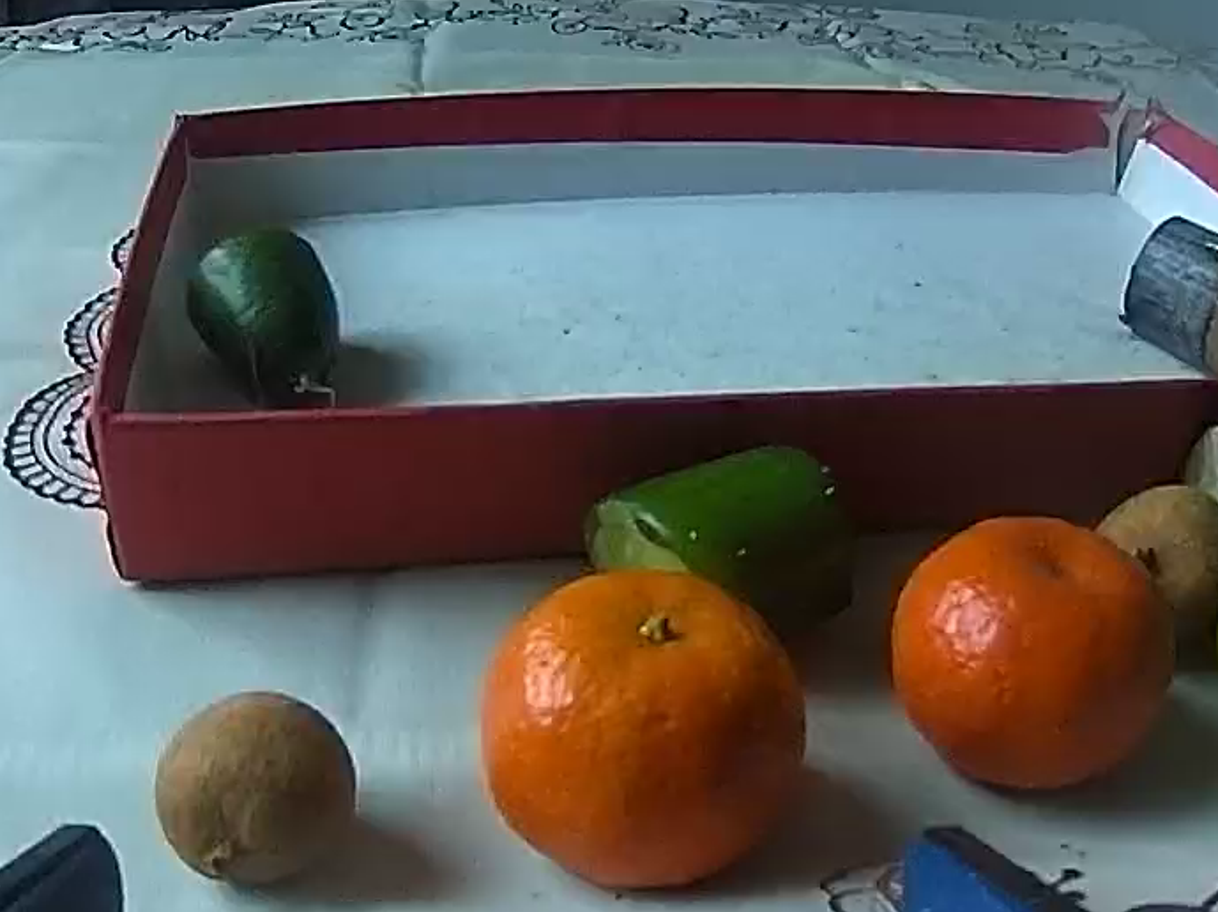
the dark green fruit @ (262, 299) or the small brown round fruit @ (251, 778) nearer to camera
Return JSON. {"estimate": "small brown round fruit"}
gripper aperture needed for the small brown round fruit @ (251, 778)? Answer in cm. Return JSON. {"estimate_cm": 2.6}
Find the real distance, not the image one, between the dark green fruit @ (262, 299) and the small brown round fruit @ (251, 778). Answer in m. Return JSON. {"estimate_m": 0.134}
